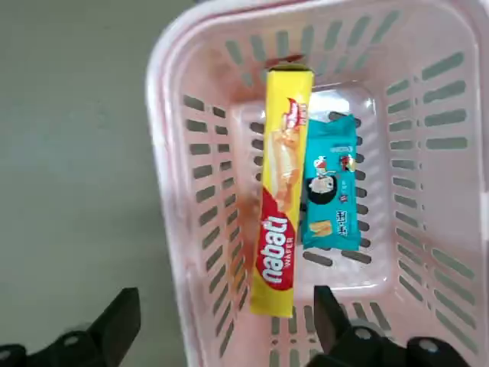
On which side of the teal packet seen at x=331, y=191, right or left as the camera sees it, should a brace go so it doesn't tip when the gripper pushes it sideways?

Right.

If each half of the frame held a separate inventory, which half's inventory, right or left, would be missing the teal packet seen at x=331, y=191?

Left.

